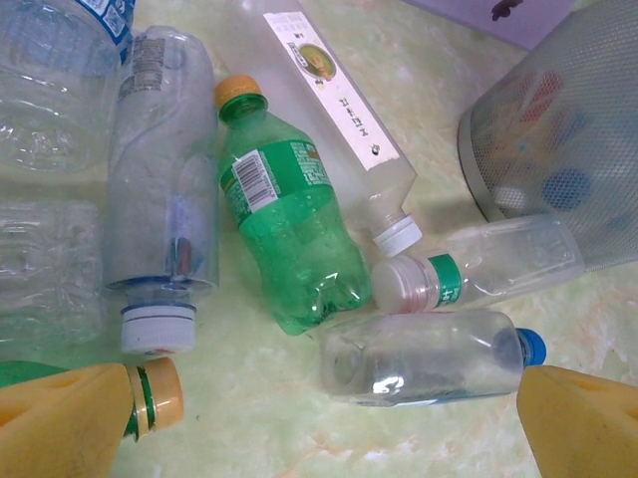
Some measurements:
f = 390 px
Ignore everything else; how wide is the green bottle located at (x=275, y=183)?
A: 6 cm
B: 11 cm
A
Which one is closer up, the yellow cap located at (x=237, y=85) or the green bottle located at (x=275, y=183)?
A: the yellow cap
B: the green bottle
B
